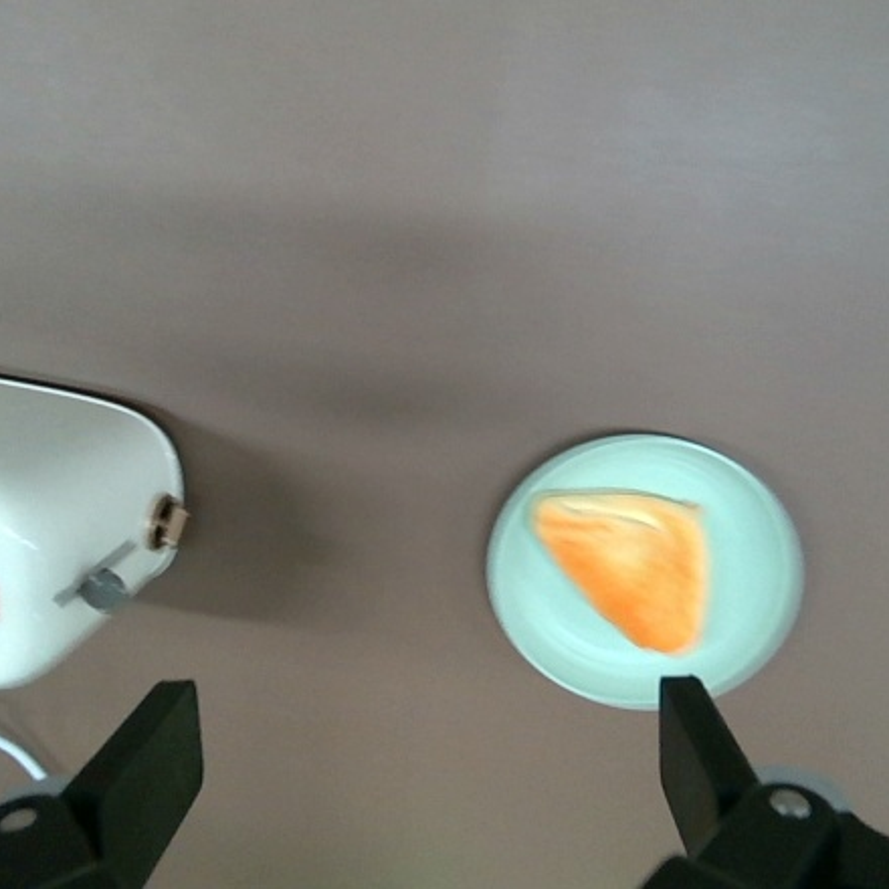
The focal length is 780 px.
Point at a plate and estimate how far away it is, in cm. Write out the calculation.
Position in the image: (528, 605)
Opposite edges: (491, 607), (795, 532)
Size in the image = √((795 − 491)² + (607 − 532)²) = 313 px
Real size ≈ 21.2 cm
Distance = focal length × real size / size in the image = 780 × 21.2 / 313 = 52.8 cm
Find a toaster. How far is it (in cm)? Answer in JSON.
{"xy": [5, 504], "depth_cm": 40.3}
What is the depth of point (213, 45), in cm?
47.8
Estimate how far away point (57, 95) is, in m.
0.495
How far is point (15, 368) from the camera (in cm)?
54.9
